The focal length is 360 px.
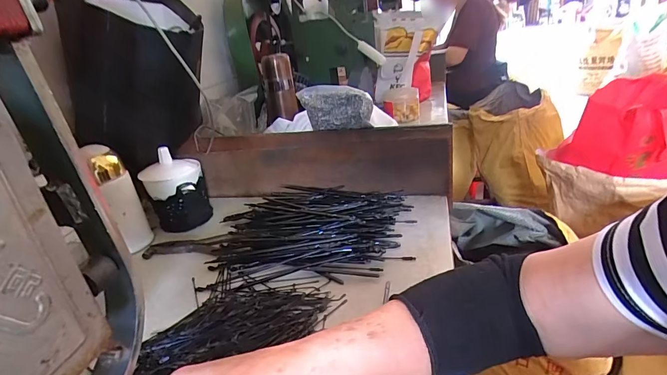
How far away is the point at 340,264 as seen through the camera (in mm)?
451

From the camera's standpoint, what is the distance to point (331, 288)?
421 millimetres

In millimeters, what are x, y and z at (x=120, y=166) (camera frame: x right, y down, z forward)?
(-305, -30, 519)

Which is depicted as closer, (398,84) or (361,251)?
(361,251)

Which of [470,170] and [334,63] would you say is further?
[470,170]

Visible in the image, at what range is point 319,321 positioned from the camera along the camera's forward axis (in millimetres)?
378

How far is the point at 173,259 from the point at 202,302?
125mm

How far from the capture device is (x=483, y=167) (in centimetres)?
168.0

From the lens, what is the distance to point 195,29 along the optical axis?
0.539 metres

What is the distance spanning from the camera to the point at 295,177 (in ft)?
2.134

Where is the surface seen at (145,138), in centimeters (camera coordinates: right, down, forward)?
(-29.6, -7.7, 57.0)

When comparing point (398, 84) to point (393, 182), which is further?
point (398, 84)

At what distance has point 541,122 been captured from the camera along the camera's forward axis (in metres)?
1.462

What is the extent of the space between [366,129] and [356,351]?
1.323 ft

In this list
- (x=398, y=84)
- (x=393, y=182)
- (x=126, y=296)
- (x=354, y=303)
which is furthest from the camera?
(x=398, y=84)

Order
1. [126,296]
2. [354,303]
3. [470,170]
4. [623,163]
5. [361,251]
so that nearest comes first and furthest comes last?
1. [126,296]
2. [354,303]
3. [361,251]
4. [623,163]
5. [470,170]

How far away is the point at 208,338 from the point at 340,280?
157 millimetres

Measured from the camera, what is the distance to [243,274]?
0.459m

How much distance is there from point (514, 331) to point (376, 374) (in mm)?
135

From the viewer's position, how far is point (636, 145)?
85.4cm

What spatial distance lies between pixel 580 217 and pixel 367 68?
29.42 inches

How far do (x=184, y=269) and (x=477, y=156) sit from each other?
5.164 feet

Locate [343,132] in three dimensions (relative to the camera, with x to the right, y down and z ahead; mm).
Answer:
(16, -93, 612)
